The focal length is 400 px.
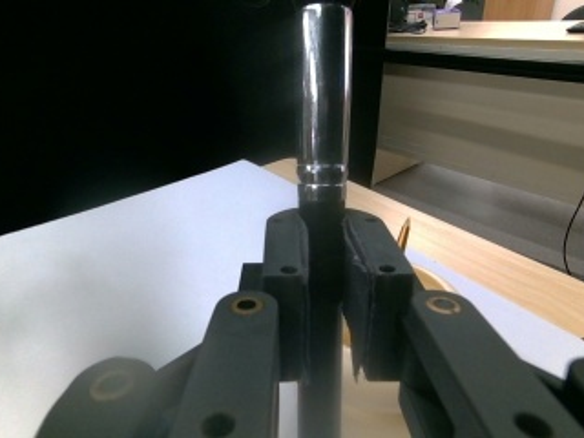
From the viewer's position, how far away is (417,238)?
1.568ft

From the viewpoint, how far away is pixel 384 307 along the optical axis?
7.3 centimetres

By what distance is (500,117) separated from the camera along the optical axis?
1.350 metres

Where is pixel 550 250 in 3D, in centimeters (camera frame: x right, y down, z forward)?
(94.2, 11.7, 145.0)

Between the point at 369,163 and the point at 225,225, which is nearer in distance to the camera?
the point at 225,225

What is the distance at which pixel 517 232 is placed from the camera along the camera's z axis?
1567 mm

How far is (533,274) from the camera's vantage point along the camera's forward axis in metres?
0.405

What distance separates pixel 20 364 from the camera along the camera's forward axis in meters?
0.323

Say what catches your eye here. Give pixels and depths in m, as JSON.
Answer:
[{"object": "upright brush", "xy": [323, 128], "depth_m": 0.084}]

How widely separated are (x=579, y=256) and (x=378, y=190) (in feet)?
2.837

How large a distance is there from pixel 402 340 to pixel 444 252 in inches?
15.88

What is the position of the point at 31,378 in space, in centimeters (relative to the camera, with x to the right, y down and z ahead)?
(-20.7, 12.7, 30.9)

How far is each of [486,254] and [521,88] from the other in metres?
1.080

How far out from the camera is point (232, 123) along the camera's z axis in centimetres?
108.4

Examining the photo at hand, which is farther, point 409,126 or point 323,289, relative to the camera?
point 409,126

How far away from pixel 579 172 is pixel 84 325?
139.9 cm

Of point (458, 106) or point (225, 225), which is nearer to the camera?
point (225, 225)

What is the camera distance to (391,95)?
1.665 meters
